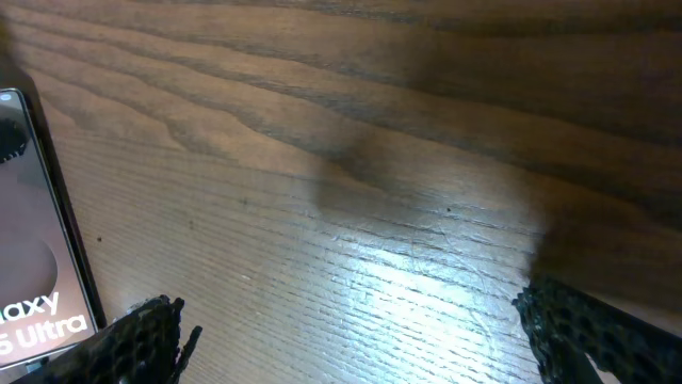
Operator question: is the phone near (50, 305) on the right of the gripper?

no

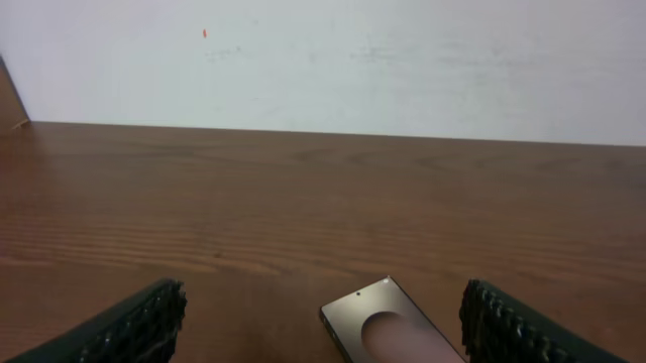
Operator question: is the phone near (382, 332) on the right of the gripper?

yes

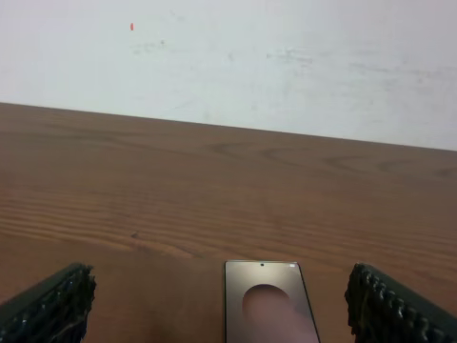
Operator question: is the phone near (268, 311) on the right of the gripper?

yes

